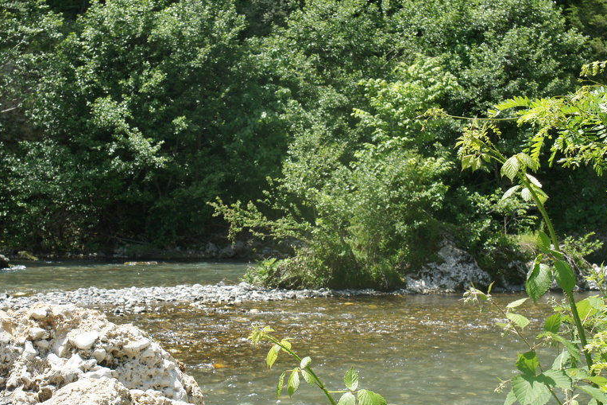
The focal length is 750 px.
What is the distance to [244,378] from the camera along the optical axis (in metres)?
7.34

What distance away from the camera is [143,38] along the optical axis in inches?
855

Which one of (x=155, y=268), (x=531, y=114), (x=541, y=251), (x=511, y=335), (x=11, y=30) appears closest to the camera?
(x=541, y=251)

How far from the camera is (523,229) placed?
54.4 feet

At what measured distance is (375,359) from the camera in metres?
8.31

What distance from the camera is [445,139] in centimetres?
1865

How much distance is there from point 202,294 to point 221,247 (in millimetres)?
9166

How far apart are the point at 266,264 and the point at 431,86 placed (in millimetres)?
7004

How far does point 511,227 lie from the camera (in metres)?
17.0

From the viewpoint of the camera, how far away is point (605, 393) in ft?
6.82

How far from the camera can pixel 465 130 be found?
91.2 inches

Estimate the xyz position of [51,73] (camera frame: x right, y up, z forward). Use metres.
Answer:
(-7.01, 3.58, 20.67)

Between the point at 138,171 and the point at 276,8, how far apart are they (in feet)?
26.7

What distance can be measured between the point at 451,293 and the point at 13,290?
7939mm

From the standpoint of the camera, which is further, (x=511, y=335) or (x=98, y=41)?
(x=98, y=41)

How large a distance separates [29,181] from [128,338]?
690 inches

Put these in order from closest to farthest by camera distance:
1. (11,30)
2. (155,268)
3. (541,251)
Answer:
(541,251), (155,268), (11,30)

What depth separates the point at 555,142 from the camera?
2786 mm

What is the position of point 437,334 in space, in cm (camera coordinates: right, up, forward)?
(174, -172, 988)

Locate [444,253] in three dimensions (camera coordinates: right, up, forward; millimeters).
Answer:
(2838, -1028, 15343)

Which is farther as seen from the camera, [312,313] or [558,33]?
[558,33]

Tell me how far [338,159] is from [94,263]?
21.5ft

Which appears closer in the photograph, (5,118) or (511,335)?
(511,335)
